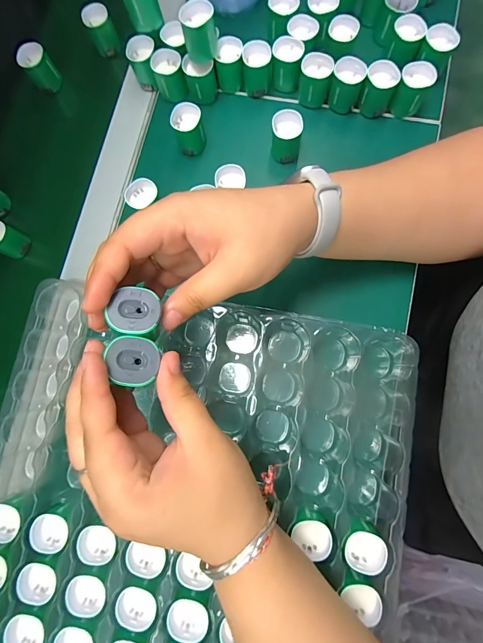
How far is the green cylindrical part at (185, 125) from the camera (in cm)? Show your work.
Edge pixels: (183, 101), (192, 156)
Physical size ≈ 5.6 cm
Size in the image = √((192 − 183)² + (156 − 101)²) = 56 px
Focal length ≈ 330 px
Distance = focal length × physical size / size in the image = 330 × 5.6 / 56 = 33.0 cm
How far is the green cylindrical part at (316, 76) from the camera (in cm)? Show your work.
Edge pixels: (320, 52), (308, 108)
Physical size ≈ 5.7 cm
Size in the image = √((320 − 308)² + (108 − 52)²) = 57 px
Distance = focal length × physical size / size in the image = 330 × 5.7 / 57 = 33.0 cm
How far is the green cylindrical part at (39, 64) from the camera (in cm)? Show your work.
Edge pixels: (20, 45), (60, 89)
Physical size ≈ 6.6 cm
Size in the image = √((60 − 20)² + (89 − 45)²) = 59 px
Distance = focal length × physical size / size in the image = 330 × 6.6 / 59 = 36.9 cm
